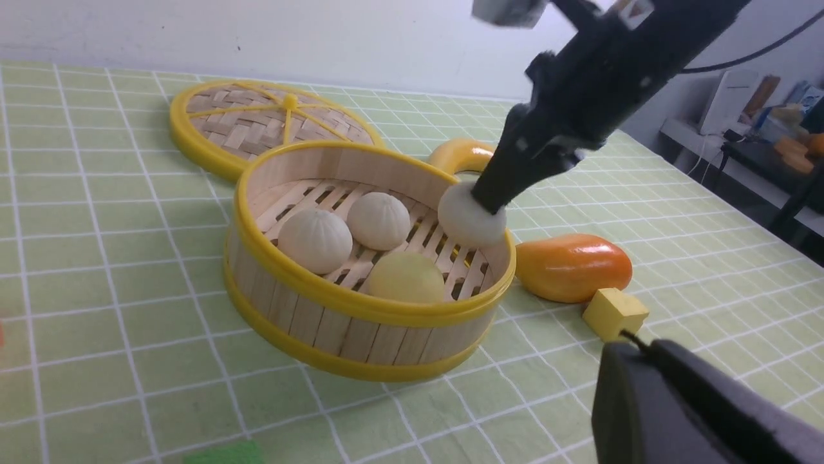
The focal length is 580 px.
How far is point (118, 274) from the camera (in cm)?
40.4
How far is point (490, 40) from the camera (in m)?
0.953
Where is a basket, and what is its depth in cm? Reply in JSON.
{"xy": [367, 337], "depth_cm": 37.4}
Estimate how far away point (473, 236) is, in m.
0.444
